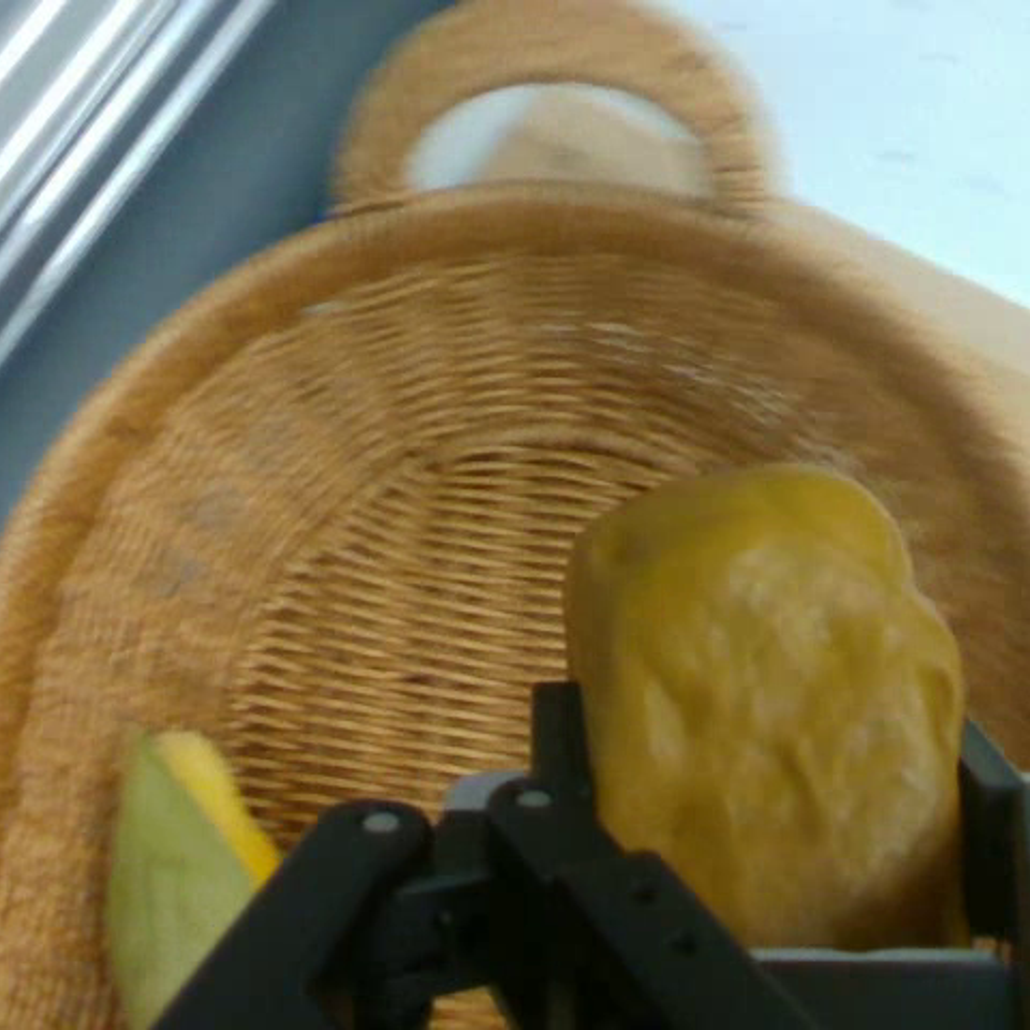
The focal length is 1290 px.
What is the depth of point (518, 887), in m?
0.125
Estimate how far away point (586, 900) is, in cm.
10.8
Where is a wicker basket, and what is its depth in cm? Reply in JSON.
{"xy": [288, 546], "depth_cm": 34.8}
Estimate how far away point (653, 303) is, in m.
0.327
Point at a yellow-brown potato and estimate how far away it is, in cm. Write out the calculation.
Pixel: (764, 664)
Opposite edges: (587, 721), (962, 698)
Apparent size = √((962 - 587)² + (721 - 698)²) = 376 px
True size ≈ 4.3 cm
Distance = focal length × true size / apparent size = 1290 × 4.3 / 376 = 14.8 cm
